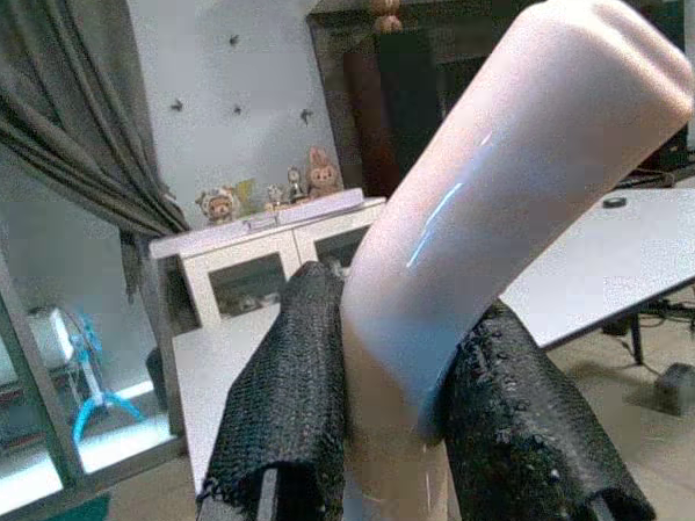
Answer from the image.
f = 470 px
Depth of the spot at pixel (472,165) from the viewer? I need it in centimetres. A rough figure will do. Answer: 6 centimetres
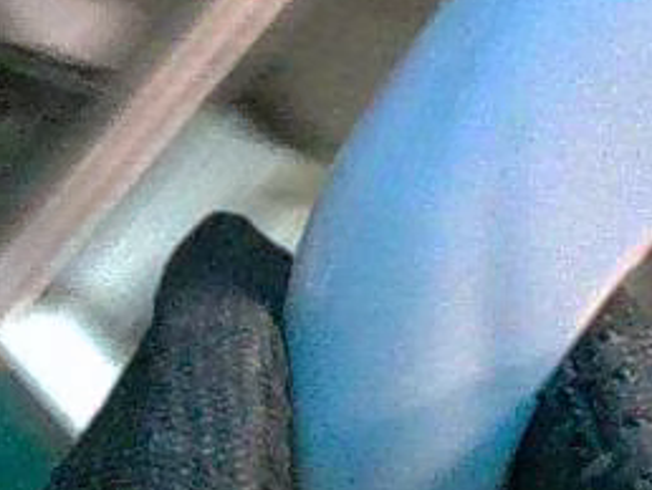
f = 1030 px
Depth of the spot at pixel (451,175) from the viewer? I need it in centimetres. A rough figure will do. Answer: 7 centimetres
